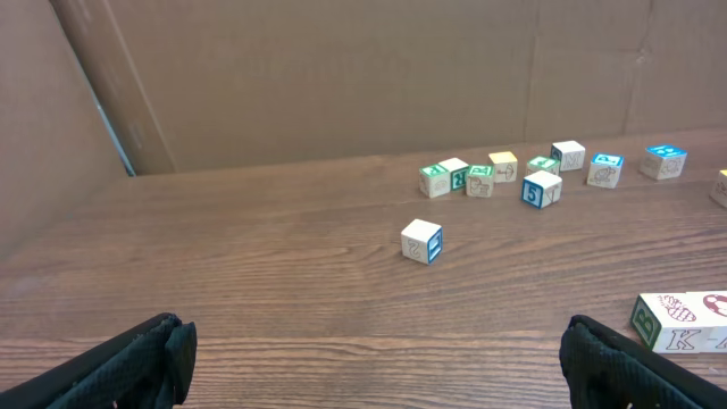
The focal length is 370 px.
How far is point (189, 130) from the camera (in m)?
0.674
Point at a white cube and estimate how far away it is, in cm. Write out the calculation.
Position in the image: (423, 242)
Edges: (415, 259), (428, 221)
Size in pixels = sqrt((428 - 415)^2 + (259 - 221)^2) = 40 px
True size: about 4.0 cm
Distance = focal length * true size / size in pixels = 370 * 4.0 / 40 = 37.0 cm
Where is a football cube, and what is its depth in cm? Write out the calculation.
Position in the image: (541, 183)
Edges: (522, 183), (559, 195)
Size in pixels = sqrt((559 - 522)^2 + (195 - 183)^2) = 39 px
True size: about 4.2 cm
Distance = focal length * true size / size in pixels = 370 * 4.2 / 39 = 39.8 cm
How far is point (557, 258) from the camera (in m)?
0.347
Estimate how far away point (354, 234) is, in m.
0.428
